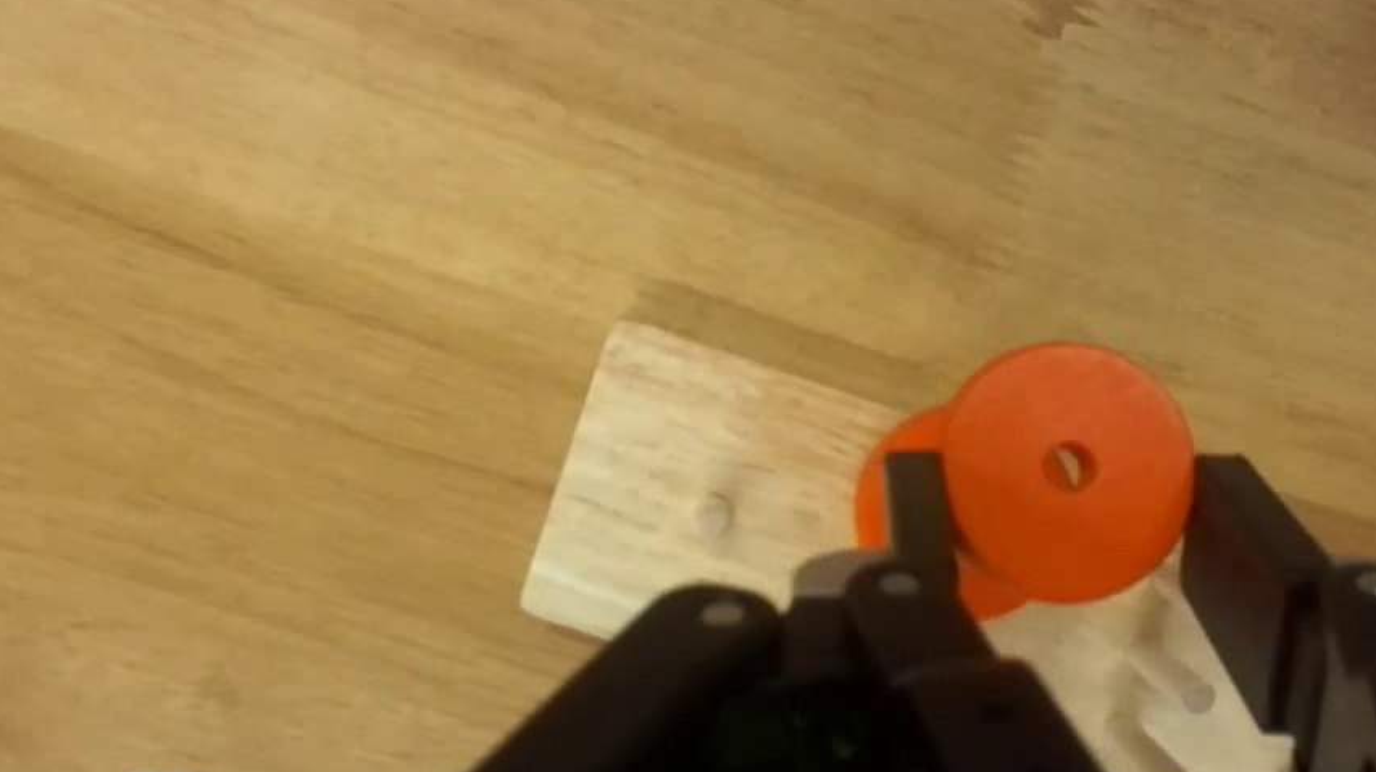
Prompt: To grasp the round orange disc near (1071, 450), what opening width is needed?
Response: 3.3cm

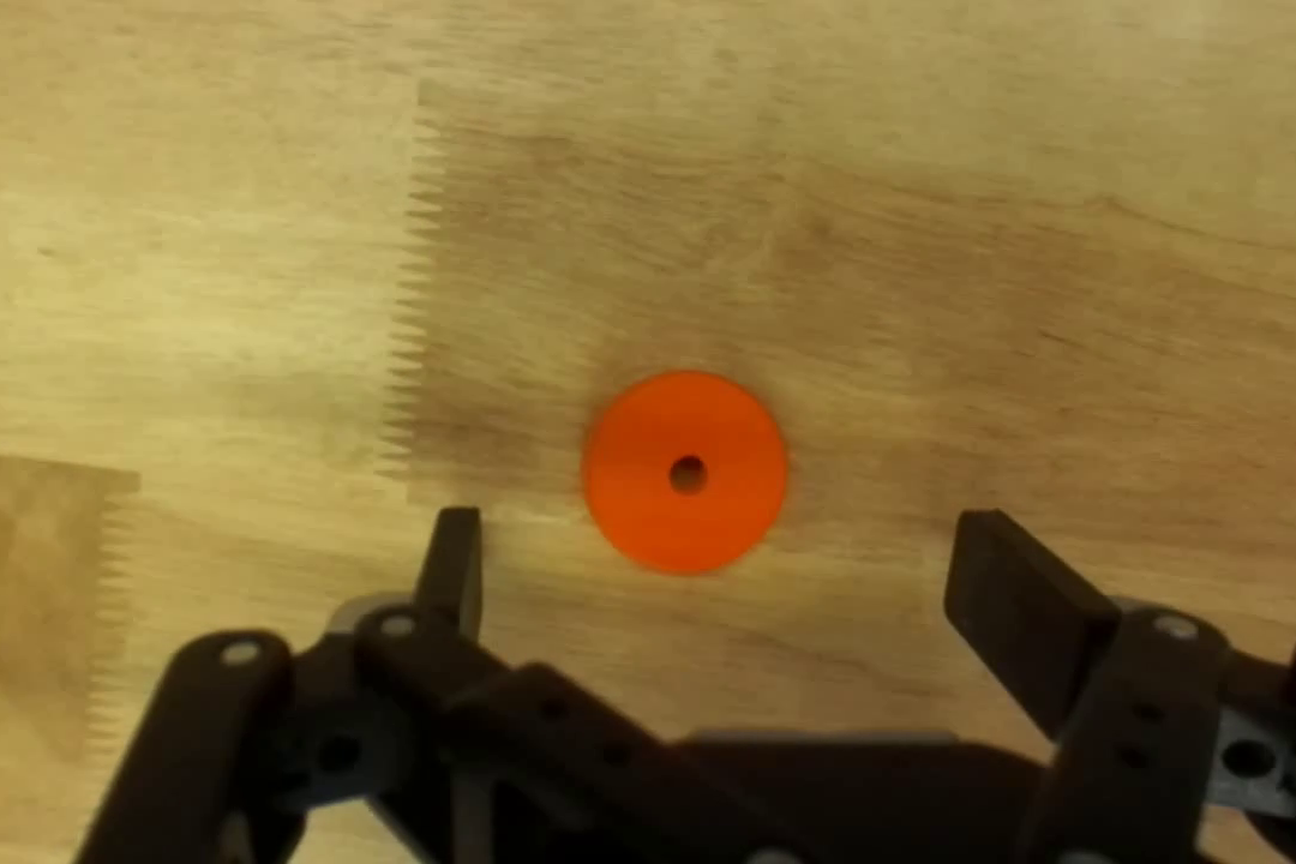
Prompt: To grasp the orange disc, what opening width is needed?
Response: 3.6cm

